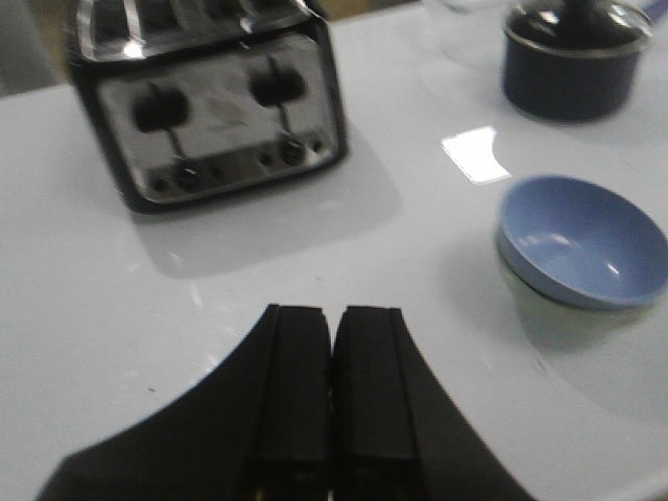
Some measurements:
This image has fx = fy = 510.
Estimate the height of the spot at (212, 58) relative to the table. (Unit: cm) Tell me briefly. Its height is 17.0cm.
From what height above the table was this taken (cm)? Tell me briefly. It's 36.9cm up.
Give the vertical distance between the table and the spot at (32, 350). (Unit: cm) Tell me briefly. It's 0.0cm up.
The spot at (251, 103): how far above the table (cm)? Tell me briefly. It's 11.7cm up.
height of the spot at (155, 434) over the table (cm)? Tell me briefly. It's 30.3cm up.
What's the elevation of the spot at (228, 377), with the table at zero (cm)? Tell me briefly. It's 29.5cm up.
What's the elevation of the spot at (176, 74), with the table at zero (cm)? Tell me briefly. It's 16.2cm up.
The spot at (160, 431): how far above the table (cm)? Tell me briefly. It's 30.3cm up.
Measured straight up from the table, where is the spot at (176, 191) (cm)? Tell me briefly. Its height is 3.9cm.
